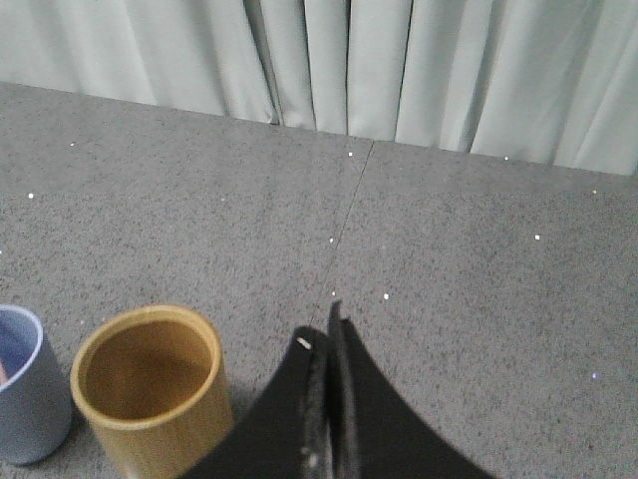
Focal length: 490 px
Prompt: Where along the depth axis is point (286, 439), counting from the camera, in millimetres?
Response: 70 millimetres.

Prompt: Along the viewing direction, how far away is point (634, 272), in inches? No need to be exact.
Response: 21 inches.

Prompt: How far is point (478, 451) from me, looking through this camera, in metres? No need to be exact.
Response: 0.38 metres.

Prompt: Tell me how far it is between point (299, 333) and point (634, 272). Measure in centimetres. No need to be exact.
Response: 54 centimetres.

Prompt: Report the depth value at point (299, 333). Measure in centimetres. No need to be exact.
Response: 11 centimetres.

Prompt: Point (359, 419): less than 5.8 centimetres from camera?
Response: No.

